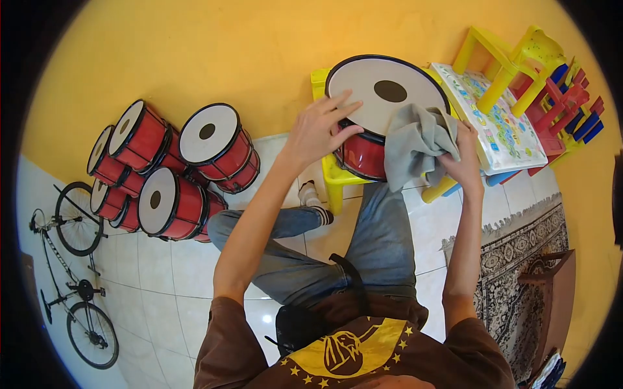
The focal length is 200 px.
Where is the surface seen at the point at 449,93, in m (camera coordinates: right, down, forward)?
(0.469, -0.396, 0.551)

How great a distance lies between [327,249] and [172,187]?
0.691 m

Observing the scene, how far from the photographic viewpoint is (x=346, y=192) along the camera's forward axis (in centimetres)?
85.5

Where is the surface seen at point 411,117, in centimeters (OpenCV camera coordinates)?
(15.2, -14.1, 29.8)

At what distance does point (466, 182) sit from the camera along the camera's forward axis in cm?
26.4

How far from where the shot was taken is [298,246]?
0.830m

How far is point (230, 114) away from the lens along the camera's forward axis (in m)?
0.621

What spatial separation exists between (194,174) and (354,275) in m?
0.828

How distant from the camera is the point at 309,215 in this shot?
0.730 metres

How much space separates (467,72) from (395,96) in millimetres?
608

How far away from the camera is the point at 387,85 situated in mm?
354

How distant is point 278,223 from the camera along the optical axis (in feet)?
2.137

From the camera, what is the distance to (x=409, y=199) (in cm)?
87.6

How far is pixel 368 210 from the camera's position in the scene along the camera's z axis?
61.0 centimetres

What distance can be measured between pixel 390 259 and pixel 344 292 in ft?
0.491

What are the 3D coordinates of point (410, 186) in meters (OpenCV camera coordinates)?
(0.404, -0.064, 0.859)
